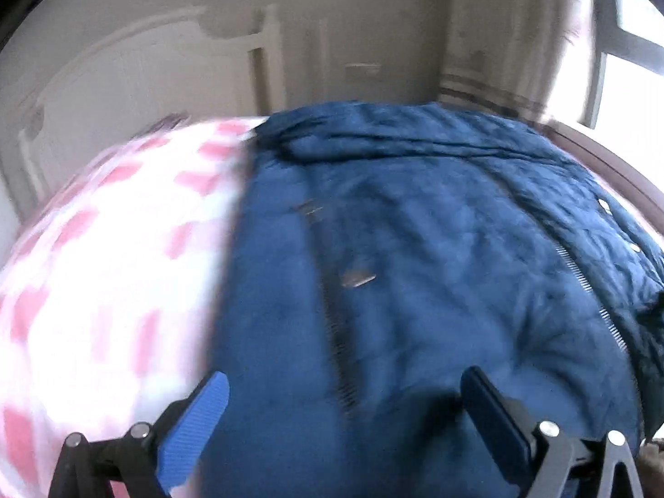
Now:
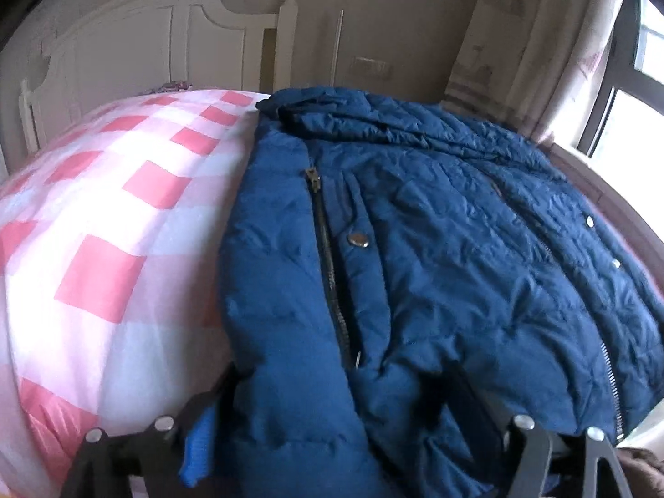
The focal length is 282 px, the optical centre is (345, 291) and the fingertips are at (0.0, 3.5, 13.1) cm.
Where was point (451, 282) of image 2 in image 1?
[454, 311]
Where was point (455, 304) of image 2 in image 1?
[459, 337]
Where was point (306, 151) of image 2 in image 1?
[301, 181]
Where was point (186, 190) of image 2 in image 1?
[187, 237]
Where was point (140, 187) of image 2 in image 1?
[142, 241]
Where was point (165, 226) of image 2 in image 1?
[170, 279]
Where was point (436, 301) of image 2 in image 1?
[439, 337]
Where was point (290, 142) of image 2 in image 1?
[285, 174]
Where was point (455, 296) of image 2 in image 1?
[459, 328]
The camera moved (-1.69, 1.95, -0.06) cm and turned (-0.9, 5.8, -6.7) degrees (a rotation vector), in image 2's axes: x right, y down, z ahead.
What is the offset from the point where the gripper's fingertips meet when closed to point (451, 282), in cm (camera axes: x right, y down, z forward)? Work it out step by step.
Same point in image 1: (454, 311)
Lens distortion: small
Without the rotation = (454, 311) rotated by (0.9, -5.8, 6.7) degrees = (420, 317)
Shift in y = 317 - 282 = 35 px
Pixels from centre = 317 - 291 = 26 px
Depth = (focal length * move down - pixels from centre * move ahead) / shift = (282 * 1.95 - 26 * (-0.06)) / 35 = (549.9 - (-1.56)) / 35 = 551.46 / 35 = 15.8 cm
Right of the camera ~ 6.2 cm
Down from the camera ~ -0.6 cm
Offset = (right, down, depth) - fingertips = (6.2, -0.6, 15.8) - (0.0, 3.5, 13.1) = (6.2, -4.1, 2.7) cm
Would the fingertips close on that exact spot? no
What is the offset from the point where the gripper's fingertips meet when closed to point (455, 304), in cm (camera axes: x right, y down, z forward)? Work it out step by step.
Same point in image 1: (459, 337)
Lens distortion: too large to triangulate
Estimated depth ~ 14.5 cm
Right of the camera ~ 6.0 cm
Down from the camera ~ 0.7 cm
Offset = (right, down, depth) - fingertips = (6.0, 0.7, 14.5) - (0.0, 3.5, 13.1) = (6.0, -2.8, 1.4) cm
Would the fingertips close on that exact spot? no
